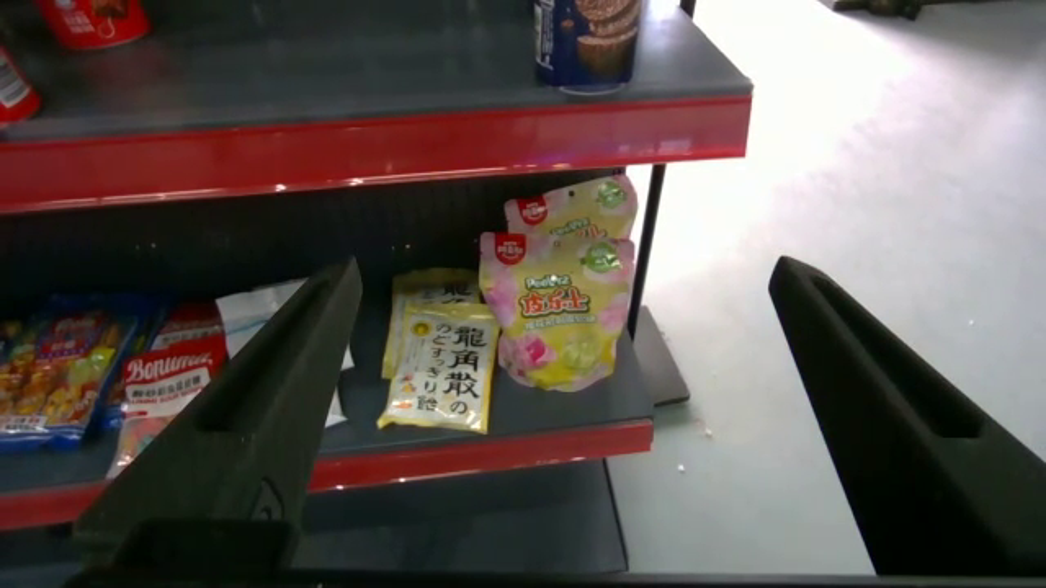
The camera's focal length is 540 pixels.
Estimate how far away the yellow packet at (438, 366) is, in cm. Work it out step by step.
Real span ≈ 11.7 cm
Endpoints: (401, 362), (490, 372)
Span in pixels = √((490 - 401)² + (372 - 362)²) = 90 px
Distance from the camera = focal length · real span / span in pixels = 540 · 11.7 / 90 = 70.2 cm
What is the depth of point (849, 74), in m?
2.641
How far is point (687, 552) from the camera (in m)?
1.103
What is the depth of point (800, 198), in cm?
194.9
